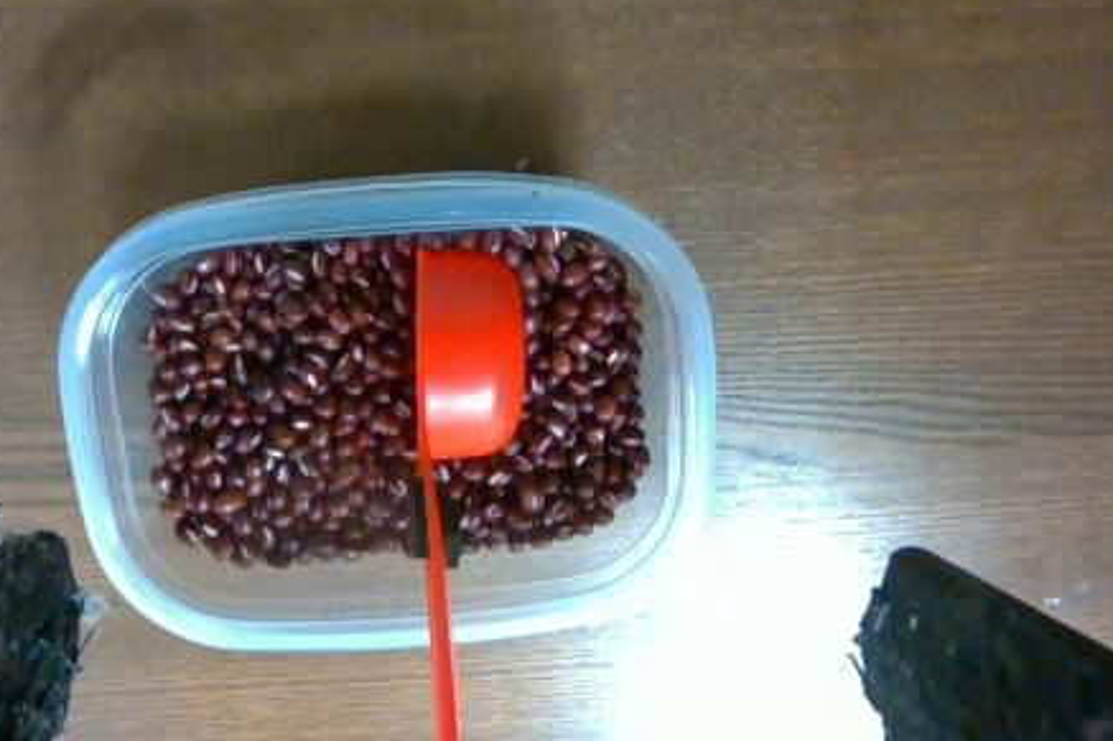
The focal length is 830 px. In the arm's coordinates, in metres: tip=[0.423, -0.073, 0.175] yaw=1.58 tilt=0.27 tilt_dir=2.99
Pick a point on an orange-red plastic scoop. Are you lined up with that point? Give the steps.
Orange-red plastic scoop: pixel (472, 309)
Going straight down, the gripper lands at: (466, 350)
Offset right in the picture ≈ 0.002 m
Offset up in the picture ≈ 0.010 m
Picture right, in the arm's axes = (cos(yaw), sin(yaw)) = (cos(1.58), sin(1.58)) = (-0.009, 1.000)
Picture up, in the arm's axes = (-sin(yaw), cos(yaw)) = (-1.000, -0.009)
Move = offset right * picture right + offset up * picture up = 0.002 * (-0.009, 1.000) + 0.010 * (-1.000, -0.009) = (-0.010, 0.002) m
Target = tip + move = (0.423, -0.073) + (-0.010, 0.002) = (0.413, -0.071) m
Length of the move = sqrt((-0.010)^2 + 0.002^2) = 0.010 m
Lined up (within 0.02 m)? 0.010 < 0.02, so yes
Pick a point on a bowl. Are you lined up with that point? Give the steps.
Bowl: pixel (342, 604)
Going straight down, the gripper lands at: (466, 350)
Offset right in the picture ≈ -0.034 m
Offset up in the picture ≈ -0.074 m
Picture right, in the arm's axes = (cos(yaw), sin(yaw)) = (cos(1.58), sin(1.58)) = (-0.009, 1.000)
Picture up, in the arm's axes = (-sin(yaw), cos(yaw)) = (-1.000, -0.009)
Move = offset right * picture right + offset up * picture up = -0.034 * (-0.009, 1.000) + (-0.074) * (-1.000, -0.009) = (0.074, -0.033) m
Target = tip + move = (0.423, -0.073) + (0.074, -0.033) = (0.497, -0.106) m
Length of the move = sqrt(0.074^2 + (-0.033)^2) = 0.081 m
Lined up (within 0.02 m)? 0.081 >= 0.02, so no
